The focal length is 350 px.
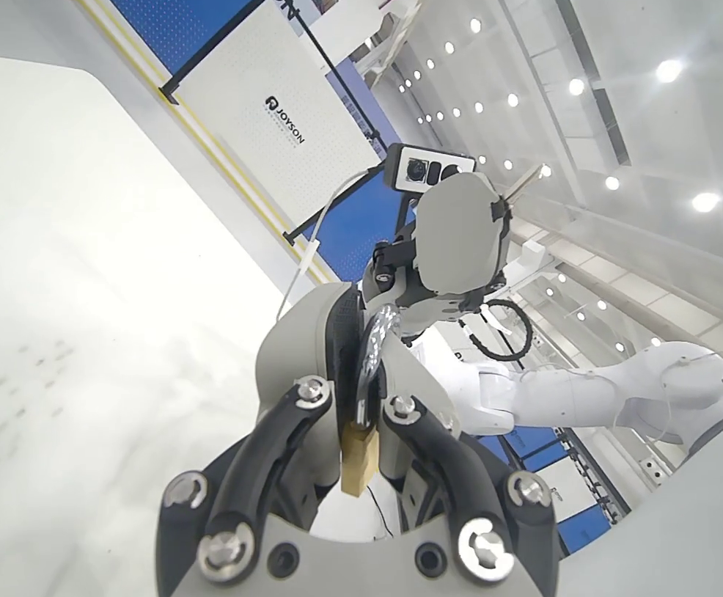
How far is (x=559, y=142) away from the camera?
7.015 m

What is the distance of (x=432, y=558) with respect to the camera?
0.059 m

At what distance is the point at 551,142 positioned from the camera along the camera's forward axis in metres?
7.129

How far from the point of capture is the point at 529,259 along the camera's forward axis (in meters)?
7.854

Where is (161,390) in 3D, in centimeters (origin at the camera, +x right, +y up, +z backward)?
(-19.7, -9.0, -33.7)

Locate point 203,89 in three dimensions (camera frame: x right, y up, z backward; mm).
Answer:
(-1172, 1546, -2622)

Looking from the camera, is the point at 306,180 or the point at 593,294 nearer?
the point at 306,180

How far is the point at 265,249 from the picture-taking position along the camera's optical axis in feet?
8.633

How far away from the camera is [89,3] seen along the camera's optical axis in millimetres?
2280

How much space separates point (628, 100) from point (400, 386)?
788.6 centimetres

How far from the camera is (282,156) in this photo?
289.2 cm

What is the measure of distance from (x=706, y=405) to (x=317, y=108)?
2930 millimetres

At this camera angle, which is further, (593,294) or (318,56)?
(593,294)

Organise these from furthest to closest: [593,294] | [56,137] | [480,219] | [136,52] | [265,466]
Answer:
[593,294], [136,52], [56,137], [480,219], [265,466]

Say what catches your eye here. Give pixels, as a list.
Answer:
- blade (525, 181)

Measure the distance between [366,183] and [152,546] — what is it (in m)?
3.036

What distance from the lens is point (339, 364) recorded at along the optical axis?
0.109 metres

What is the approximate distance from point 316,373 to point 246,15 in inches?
124.11
